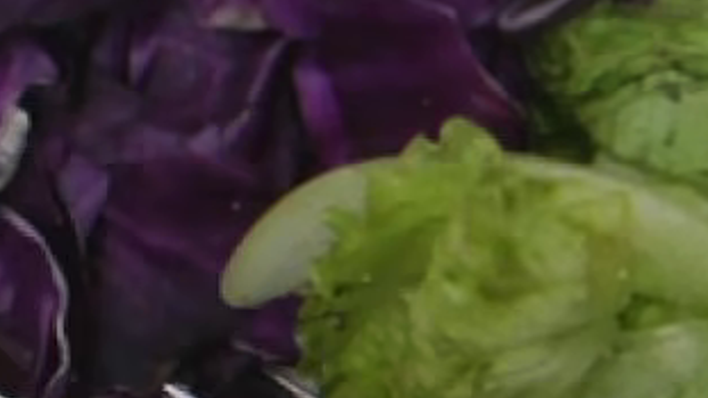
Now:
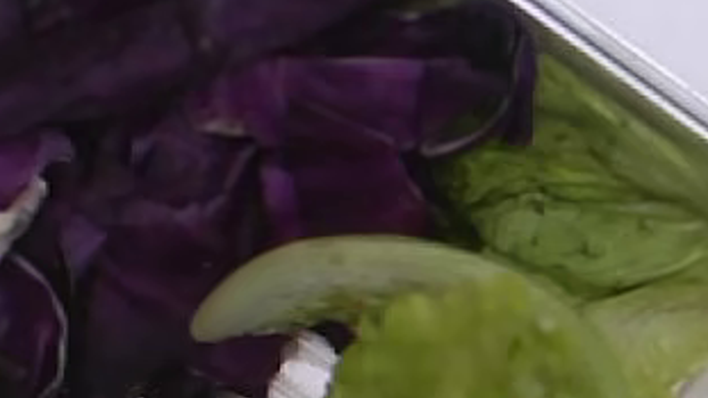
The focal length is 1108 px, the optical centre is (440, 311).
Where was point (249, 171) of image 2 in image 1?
[279, 76]
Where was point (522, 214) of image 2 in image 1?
[649, 104]
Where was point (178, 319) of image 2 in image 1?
[208, 278]
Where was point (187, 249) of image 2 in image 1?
[210, 187]
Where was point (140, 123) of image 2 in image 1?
[136, 26]
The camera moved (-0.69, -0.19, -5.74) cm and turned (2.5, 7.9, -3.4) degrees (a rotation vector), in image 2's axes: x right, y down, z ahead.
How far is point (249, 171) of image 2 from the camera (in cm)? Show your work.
In image 1: (279, 76)
Lens distortion: small
Corrected for the turn = (279, 76) rotated by (-2.5, -7.9, 3.4) degrees = (134, 106)
Shift in x = 134 - 249 = -115 px
Pixels from centre = 134 - 440 = -306 px
Depth = (focal length * move right - pixels from centre * move ahead) / shift = (1108 * (-0.69) - (-306) * (-5.74)) / (-115) = (-764.52 - 1756.44) / (-115) = -2520.96 / (-115) = 21.9 cm
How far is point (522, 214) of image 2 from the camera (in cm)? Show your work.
In image 1: (649, 104)
Lens distortion: small
Corrected for the turn = (649, 104) rotated by (-2.5, -7.9, 3.4) degrees = (503, 165)
Shift in y = 165 - 214 = -49 px
Pixels from centre = 165 - 311 = -146 px
Depth = (focal length * move down - pixels from centre * move ahead) / shift = (1108 * (-0.19) - (-146) * (-5.74)) / (-49) = (-210.52 - 838.04) / (-49) = -1048.56 / (-49) = 21.4 cm
